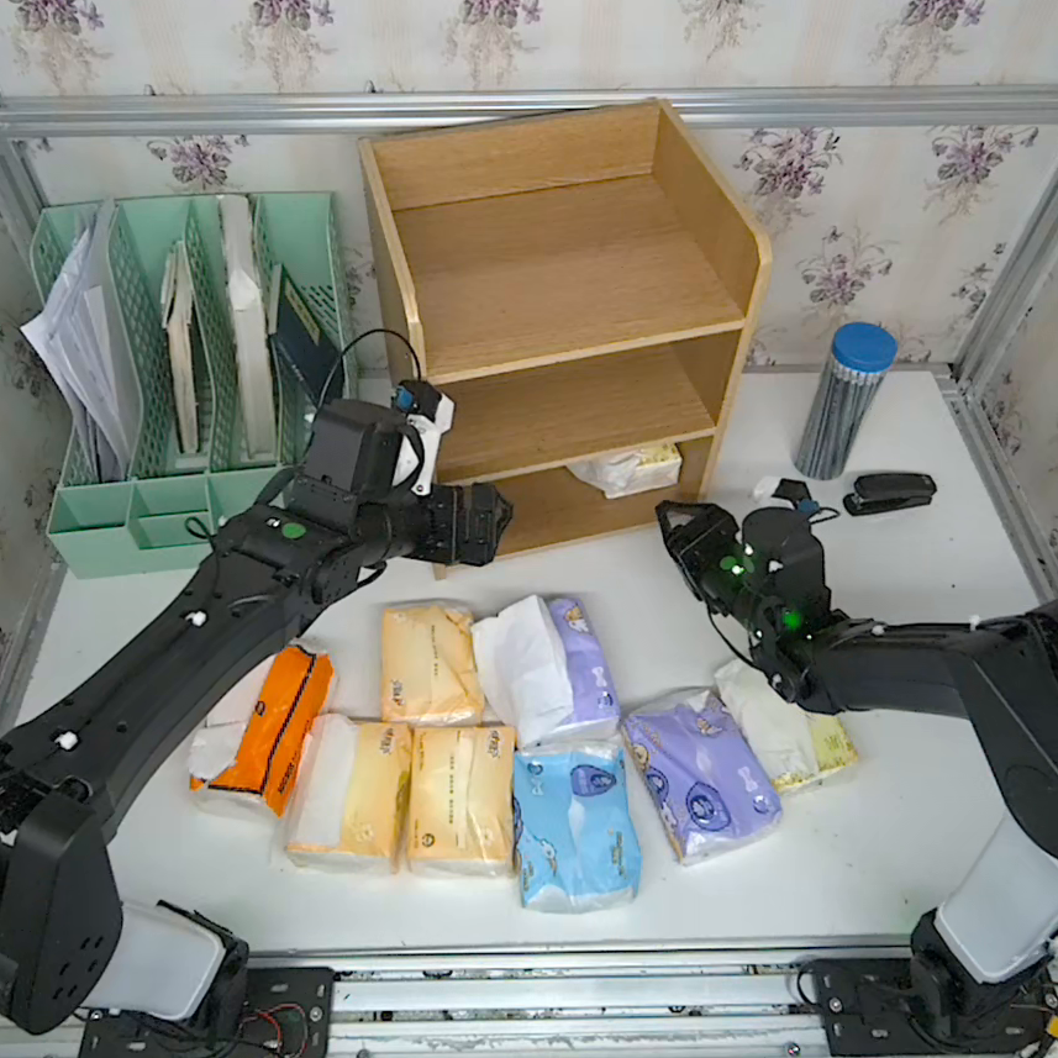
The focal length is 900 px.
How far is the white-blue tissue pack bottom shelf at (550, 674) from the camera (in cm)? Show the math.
Actual size: about 11.0 cm
Edge pixels: (499, 695), (601, 654)
Apparent size = sqrt((601 - 499)^2 + (695 - 654)^2) = 110 px
Depth = focal length * actual size / apparent size = 900 * 11.0 / 110 = 90.0 cm
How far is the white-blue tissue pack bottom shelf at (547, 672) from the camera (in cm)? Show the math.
Actual size: about 13.8 cm
Edge pixels: (520, 603), (574, 740)
Apparent size = sqrt((574 - 520)^2 + (740 - 603)^2) = 147 px
Depth = focal length * actual size / apparent size = 900 * 13.8 / 147 = 84.5 cm
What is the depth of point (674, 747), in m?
0.84
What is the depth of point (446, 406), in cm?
76.2
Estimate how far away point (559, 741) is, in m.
0.86
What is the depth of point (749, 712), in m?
0.87
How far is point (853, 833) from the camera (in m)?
0.85
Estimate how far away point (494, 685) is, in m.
0.90
